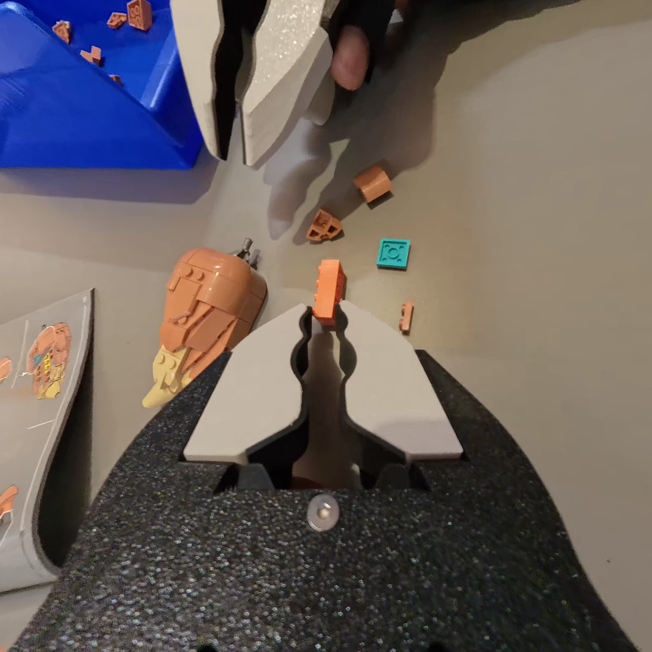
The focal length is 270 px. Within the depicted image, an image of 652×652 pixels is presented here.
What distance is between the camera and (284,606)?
4.0 centimetres

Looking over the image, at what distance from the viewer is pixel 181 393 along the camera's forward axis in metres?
0.079

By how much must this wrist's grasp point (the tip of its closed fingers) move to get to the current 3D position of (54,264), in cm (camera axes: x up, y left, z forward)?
(4.1, 22.3, 8.2)

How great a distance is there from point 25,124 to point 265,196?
0.597 feet

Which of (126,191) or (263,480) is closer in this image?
(263,480)

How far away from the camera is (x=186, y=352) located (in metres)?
0.146

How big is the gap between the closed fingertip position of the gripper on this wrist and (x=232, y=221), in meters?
0.102

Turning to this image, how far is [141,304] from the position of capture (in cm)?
19.3

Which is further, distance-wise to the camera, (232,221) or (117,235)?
(117,235)

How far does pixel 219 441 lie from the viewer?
6.6 cm

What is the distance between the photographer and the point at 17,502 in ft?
0.472

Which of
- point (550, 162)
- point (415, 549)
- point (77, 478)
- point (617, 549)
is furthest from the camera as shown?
point (77, 478)

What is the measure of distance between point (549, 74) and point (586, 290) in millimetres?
132

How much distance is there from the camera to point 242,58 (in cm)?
12.2

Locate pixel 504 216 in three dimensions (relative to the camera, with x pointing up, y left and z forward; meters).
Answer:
(0.058, -0.094, 0.145)

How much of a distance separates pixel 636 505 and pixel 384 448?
0.120 m

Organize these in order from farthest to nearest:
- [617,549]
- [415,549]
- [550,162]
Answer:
1. [550,162]
2. [617,549]
3. [415,549]

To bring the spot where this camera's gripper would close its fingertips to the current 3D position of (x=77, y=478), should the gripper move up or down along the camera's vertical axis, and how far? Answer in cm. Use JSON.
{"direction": "down", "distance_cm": 10.5}

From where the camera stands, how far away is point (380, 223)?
0.162 metres

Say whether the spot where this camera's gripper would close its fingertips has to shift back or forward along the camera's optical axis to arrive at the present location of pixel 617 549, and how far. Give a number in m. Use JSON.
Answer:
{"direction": "back", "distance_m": 0.041}

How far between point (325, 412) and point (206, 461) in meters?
0.086

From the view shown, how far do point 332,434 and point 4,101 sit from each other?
0.947 ft

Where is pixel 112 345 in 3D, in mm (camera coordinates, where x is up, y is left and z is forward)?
(-13, 148, 190)

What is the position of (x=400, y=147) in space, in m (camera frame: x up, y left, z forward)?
(0.111, -0.046, 0.171)

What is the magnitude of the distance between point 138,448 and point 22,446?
0.567ft

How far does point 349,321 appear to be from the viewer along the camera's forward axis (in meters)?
0.111

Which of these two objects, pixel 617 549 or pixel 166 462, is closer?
pixel 166 462
